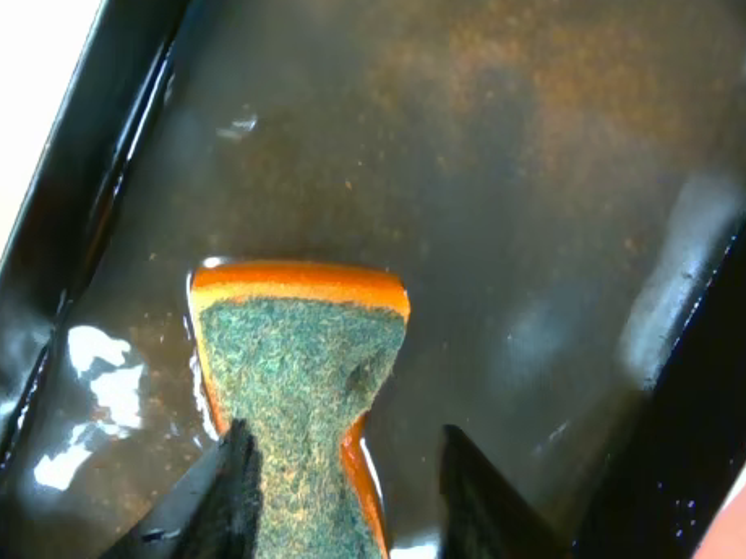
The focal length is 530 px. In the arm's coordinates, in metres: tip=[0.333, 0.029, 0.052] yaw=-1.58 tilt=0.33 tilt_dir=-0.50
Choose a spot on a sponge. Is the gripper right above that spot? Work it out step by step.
Sponge: at (300, 323)
Going straight down, the gripper lands at: (322, 389)
Error right in the image ~ -0.005 m
Error up in the image ~ 0.016 m
Image right, in the arm's axes = (cos(yaw), sin(yaw)) = (cos(-1.58), sin(-1.58)) = (-0.009, -1.000)
Image up, in the arm's axes = (-sin(yaw), cos(yaw)) = (1.000, -0.009)
Move = error right * image right + error up * image up = -0.005 * (-0.009, -1.000) + 0.016 * (1.000, -0.009) = (0.016, 0.005) m
Target = tip + move = (0.333, 0.029) + (0.016, 0.005) = (0.349, 0.034) m
Distance to move = sqrt(0.016**2 + 0.005**2) = 0.017 m
Lined up (within 0.02 m)? 0.017 < 0.02, so yes
